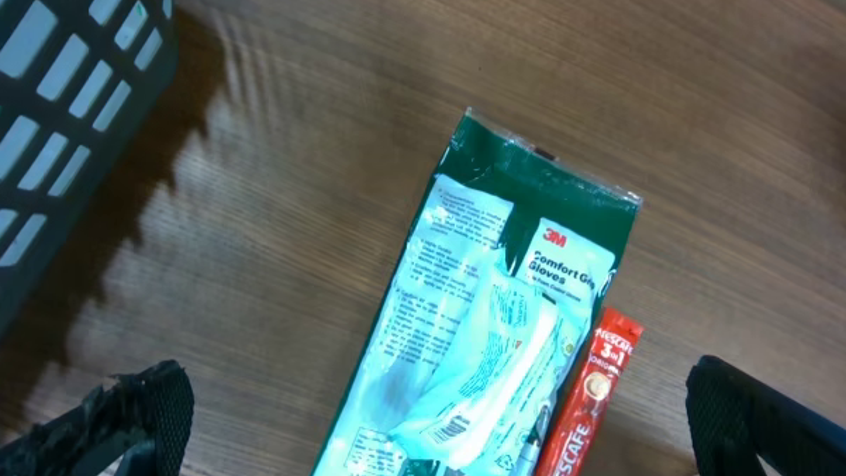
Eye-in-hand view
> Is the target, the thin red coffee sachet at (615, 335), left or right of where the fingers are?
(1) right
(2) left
1
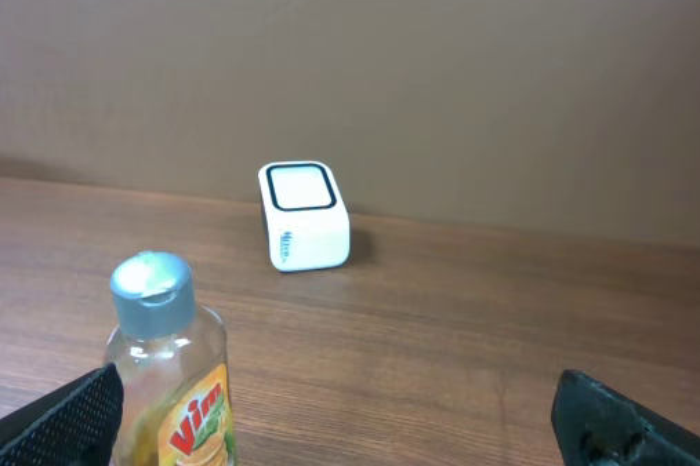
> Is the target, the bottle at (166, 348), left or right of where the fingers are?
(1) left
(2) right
1
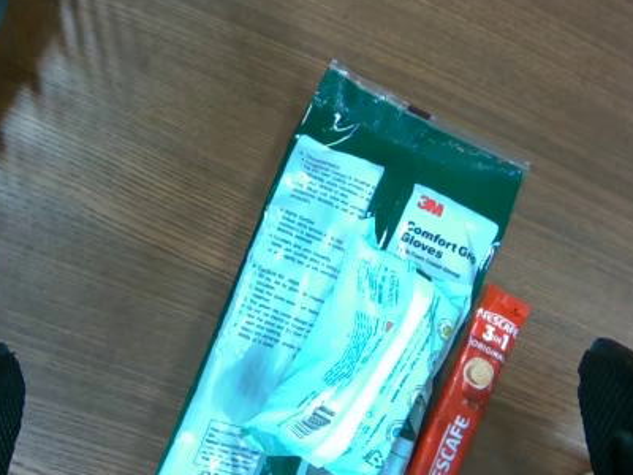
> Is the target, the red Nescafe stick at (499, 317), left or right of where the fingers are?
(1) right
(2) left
1
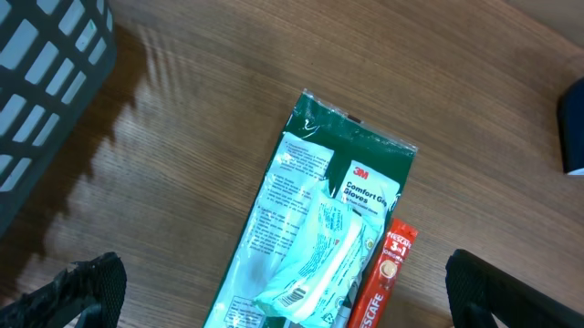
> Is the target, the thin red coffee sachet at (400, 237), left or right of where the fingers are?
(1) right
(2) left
1
